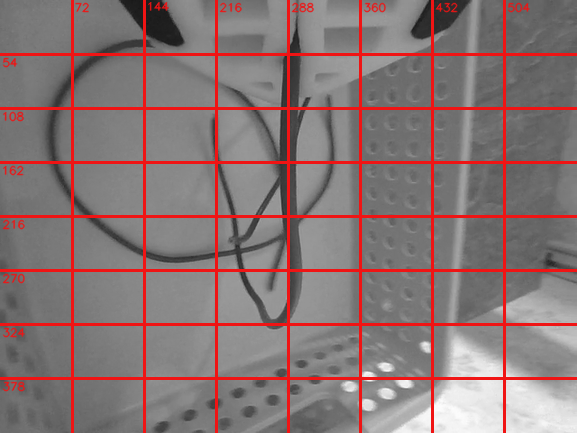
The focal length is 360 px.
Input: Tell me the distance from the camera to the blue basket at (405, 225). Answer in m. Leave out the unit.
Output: 0.211
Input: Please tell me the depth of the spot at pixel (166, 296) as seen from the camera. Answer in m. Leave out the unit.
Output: 0.194
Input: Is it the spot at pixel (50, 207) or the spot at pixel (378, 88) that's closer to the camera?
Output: spot at pixel (50, 207)
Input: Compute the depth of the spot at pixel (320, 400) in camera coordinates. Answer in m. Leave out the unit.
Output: 0.203
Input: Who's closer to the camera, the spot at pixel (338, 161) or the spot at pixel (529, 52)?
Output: spot at pixel (338, 161)
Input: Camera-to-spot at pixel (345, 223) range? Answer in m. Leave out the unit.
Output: 0.248
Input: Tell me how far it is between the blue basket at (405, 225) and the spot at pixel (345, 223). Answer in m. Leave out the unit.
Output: 0.048
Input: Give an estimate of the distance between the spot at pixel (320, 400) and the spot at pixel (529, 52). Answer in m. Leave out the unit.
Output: 0.349
